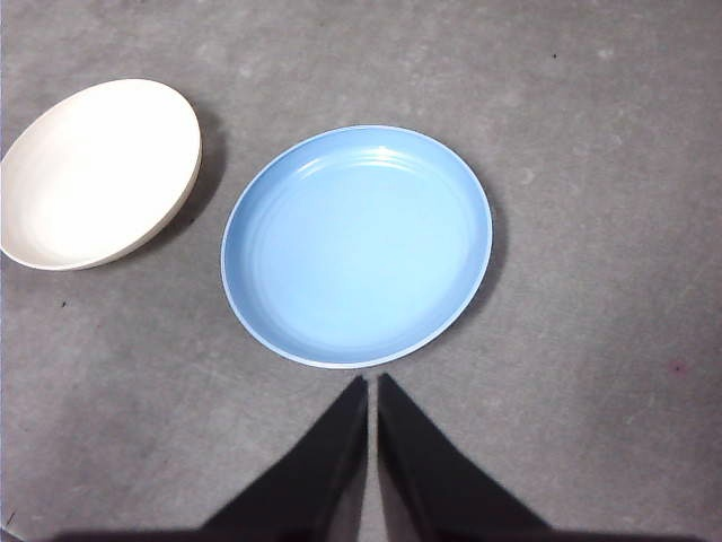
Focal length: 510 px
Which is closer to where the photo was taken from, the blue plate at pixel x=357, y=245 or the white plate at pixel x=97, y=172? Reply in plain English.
Comparing the blue plate at pixel x=357, y=245 with the white plate at pixel x=97, y=172, the nearer to the camera is the blue plate.

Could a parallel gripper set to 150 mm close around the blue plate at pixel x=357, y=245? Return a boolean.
false

